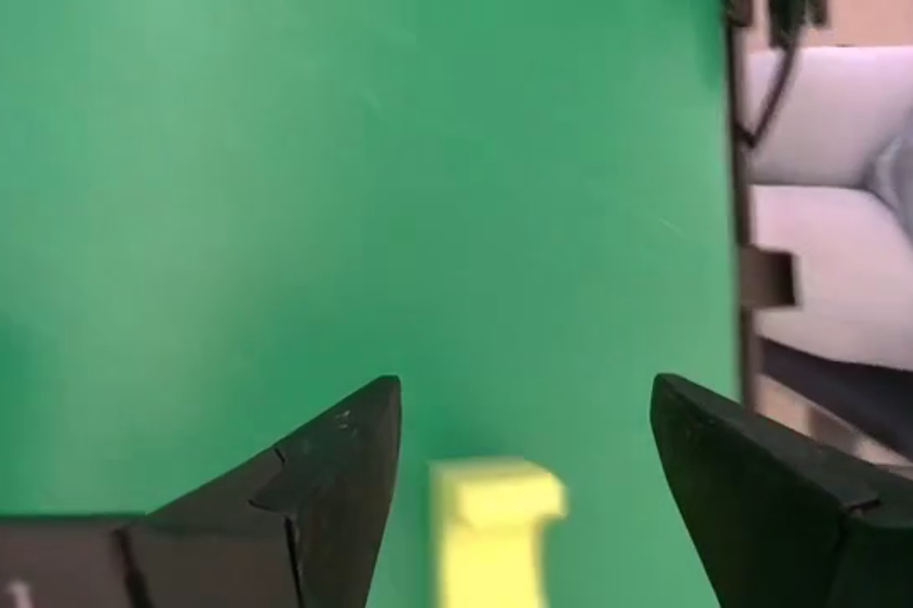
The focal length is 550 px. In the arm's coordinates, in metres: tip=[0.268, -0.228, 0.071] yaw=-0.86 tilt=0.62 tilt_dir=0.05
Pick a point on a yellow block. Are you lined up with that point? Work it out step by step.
Yellow block: pixel (497, 497)
Going straight down, the gripper lands at: (415, 394)
Gap right in the image: about 0.016 m
Gap up in the image: about -0.028 m
Image right, in the arm's axes = (cos(yaw), sin(yaw)) = (cos(-0.86), sin(-0.86)) = (0.652, -0.758)
Image up, in the arm's axes = (-sin(yaw), cos(yaw)) = (0.758, 0.652)
Move = gap right * image right + gap up * image up = 0.016 * (0.652, -0.758) + (-0.028) * (0.758, 0.652) = (-0.011, -0.030) m
Target = tip + move = (0.268, -0.228) + (-0.011, -0.030) = (0.257, -0.258) m
Distance to move = sqrt((-0.011)^2 + (-0.030)^2) = 0.032 m
Lined up (within 0.02 m)? 0.032 >= 0.02, so no
